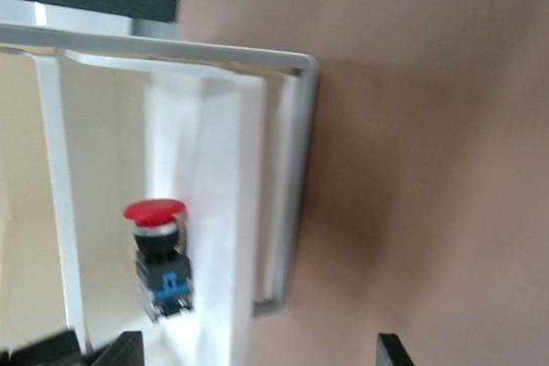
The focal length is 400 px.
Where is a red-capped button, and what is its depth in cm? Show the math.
Position in the image: (156, 211)
Opposite edges: (124, 216), (185, 208)
Span in pixels = sqrt((185 - 124)^2 + (216 - 208)^2) = 62 px
True span: about 4.3 cm
Depth = focal length * true span / span in pixels = 400 * 4.3 / 62 = 27.7 cm
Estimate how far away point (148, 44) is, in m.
0.285
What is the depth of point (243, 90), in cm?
20.8
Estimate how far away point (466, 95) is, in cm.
24.7
